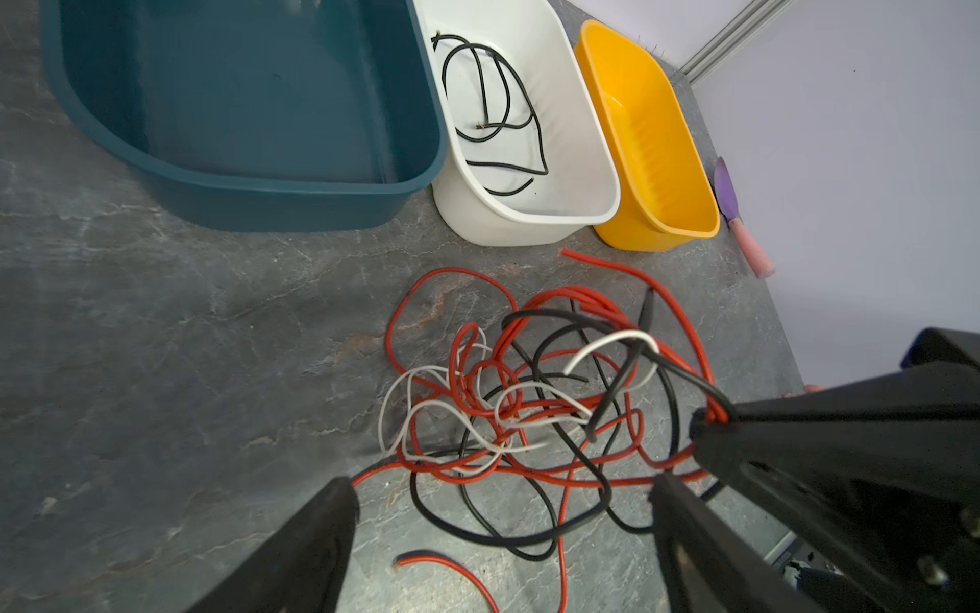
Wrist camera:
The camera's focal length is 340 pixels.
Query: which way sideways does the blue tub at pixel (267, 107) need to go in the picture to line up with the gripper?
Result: right
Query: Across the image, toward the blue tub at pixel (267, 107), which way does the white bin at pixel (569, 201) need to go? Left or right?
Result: left
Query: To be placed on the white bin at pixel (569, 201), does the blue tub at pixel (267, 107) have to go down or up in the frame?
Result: down
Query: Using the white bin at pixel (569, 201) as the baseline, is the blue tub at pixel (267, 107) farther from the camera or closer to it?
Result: closer
